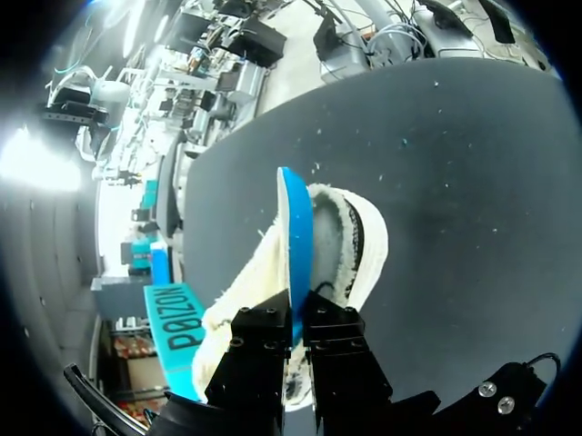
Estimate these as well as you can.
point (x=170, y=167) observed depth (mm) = 1020
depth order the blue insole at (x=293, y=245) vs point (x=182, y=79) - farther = point (x=182, y=79)
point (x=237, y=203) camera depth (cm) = 28.7
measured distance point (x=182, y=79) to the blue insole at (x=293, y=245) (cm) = 218.5
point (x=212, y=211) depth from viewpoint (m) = 0.367
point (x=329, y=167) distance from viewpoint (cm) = 17.0
